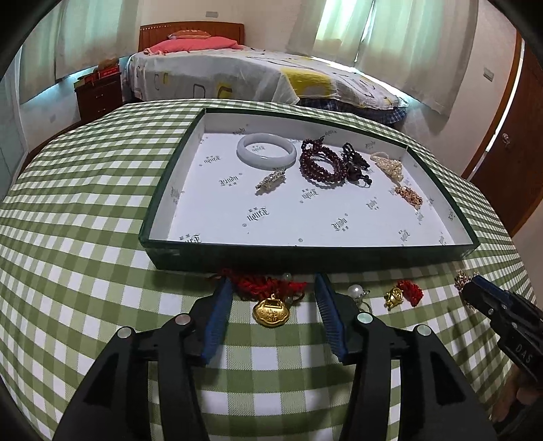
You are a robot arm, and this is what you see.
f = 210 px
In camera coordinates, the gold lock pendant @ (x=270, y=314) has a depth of 4.5 in.
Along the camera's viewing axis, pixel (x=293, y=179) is 8.1 in out.
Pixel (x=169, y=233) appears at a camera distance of 5.5 in.
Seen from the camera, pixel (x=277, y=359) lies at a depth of 4.0 in.
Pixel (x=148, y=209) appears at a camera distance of 4.3 in.
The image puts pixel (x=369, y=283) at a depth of 5.7 in.
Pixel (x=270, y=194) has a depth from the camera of 7.3 in.
